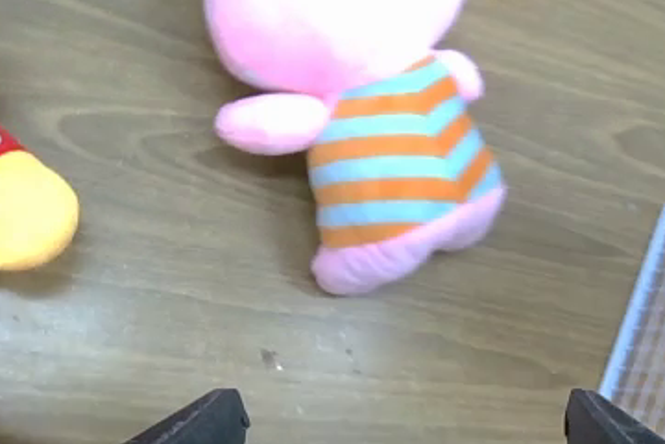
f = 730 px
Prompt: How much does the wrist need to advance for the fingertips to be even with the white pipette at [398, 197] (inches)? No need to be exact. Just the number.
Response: Not found.

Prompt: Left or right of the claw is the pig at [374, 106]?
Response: left

